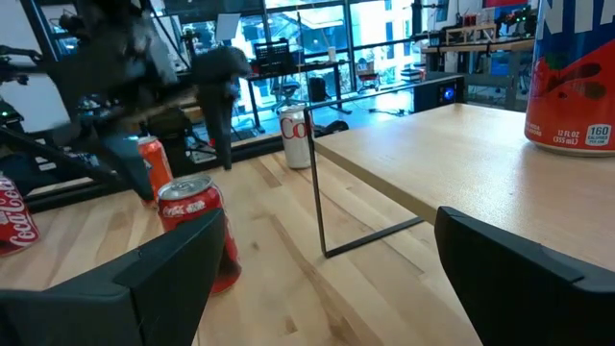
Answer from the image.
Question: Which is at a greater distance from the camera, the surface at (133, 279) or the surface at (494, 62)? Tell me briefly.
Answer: My answer is the surface at (494, 62).

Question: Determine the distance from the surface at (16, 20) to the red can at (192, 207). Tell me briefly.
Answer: ~3.191 m

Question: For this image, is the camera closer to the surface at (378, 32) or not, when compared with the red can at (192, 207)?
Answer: No

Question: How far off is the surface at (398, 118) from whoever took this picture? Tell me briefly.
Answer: I'd say 0.360 m.

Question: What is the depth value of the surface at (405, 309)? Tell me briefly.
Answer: Close to 0.295 m.

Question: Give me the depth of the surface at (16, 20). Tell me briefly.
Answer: 2.361 m, roughly.

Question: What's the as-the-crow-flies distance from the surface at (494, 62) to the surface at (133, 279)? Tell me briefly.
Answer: Best guess: 4.003 m.

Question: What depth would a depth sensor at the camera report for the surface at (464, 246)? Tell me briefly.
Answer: The camera is 0.094 m from the surface at (464, 246).

